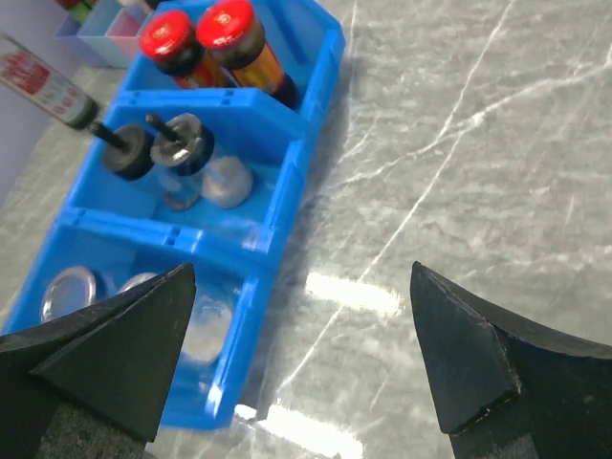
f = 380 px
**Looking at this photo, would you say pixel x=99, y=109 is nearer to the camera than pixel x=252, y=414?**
no

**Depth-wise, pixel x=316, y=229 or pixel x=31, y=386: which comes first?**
pixel x=31, y=386

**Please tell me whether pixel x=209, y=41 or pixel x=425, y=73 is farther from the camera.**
pixel x=425, y=73

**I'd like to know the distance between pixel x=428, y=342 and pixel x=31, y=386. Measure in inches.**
4.2

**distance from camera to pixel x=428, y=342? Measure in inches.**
4.9

